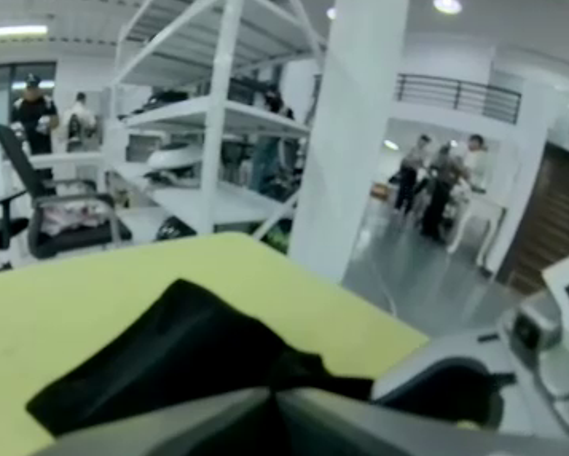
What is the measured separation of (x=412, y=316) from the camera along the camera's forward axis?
1.078 metres

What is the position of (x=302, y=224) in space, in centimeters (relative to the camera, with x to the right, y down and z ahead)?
(8.0, -1.9, 110.6)

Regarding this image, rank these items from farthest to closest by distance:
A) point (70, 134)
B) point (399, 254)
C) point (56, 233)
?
1. point (70, 134)
2. point (399, 254)
3. point (56, 233)

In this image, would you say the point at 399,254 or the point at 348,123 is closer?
the point at 348,123

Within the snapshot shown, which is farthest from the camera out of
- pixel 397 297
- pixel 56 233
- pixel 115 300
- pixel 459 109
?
pixel 459 109

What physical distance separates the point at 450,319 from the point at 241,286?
4.203 feet

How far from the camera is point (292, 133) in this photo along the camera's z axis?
1210 mm

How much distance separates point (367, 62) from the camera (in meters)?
0.847

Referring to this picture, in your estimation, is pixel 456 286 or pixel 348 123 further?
pixel 456 286

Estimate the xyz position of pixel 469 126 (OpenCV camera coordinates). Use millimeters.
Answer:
(4384, -2564, 4967)

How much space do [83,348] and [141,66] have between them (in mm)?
1910

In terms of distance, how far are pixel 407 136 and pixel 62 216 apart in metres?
7.092

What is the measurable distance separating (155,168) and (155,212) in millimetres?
1217

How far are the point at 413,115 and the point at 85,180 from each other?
22.757 feet

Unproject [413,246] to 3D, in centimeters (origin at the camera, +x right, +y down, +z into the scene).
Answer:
(139.9, 16.4, 245.6)

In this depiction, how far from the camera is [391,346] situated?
0.315 metres

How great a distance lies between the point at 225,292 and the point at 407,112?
23.390ft

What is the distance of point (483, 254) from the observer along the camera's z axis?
2287mm

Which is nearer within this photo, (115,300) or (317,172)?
(115,300)

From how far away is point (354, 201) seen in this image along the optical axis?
1068mm

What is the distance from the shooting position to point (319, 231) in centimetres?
105.3

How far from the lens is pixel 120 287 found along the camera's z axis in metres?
0.317

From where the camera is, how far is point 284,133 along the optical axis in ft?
4.126
